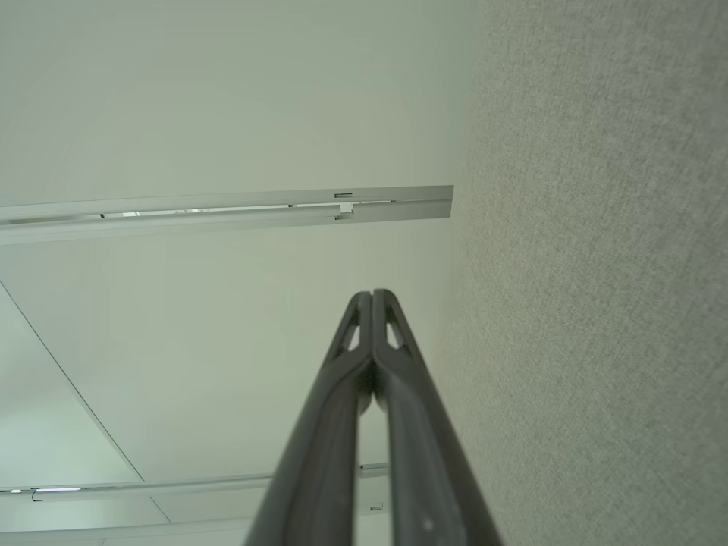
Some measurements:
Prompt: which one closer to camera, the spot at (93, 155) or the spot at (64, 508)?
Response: spot at (93, 155)

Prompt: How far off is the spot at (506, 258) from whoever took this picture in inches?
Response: 10.8

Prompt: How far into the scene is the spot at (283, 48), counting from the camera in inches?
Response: 22.6

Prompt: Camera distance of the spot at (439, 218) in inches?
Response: 30.6

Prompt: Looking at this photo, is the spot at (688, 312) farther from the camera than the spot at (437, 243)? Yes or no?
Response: no

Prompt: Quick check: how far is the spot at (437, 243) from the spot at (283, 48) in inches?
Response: 18.5

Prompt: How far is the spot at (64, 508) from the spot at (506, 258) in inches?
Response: 60.5

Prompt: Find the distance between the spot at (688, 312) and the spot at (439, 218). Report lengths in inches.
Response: 25.9

